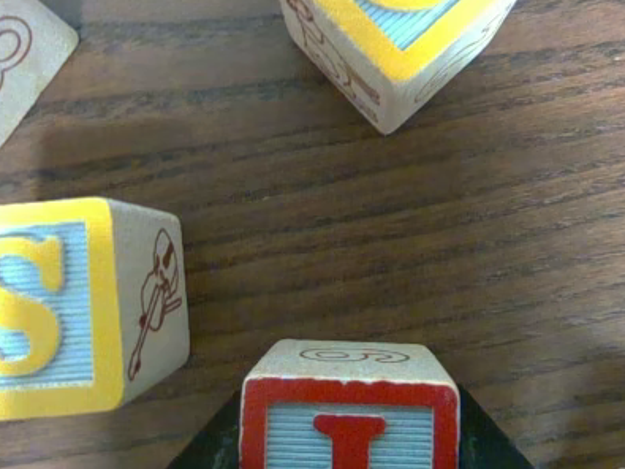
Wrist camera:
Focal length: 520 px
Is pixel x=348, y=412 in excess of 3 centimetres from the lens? yes
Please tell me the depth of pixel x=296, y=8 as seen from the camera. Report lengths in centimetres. around 8.3 centimetres
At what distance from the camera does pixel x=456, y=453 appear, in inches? around 2.7 inches
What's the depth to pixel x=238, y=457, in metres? around 0.075 metres
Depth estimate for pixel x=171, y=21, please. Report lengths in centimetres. around 10.5 centimetres
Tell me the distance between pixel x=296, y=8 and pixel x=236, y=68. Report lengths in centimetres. around 2.4 centimetres
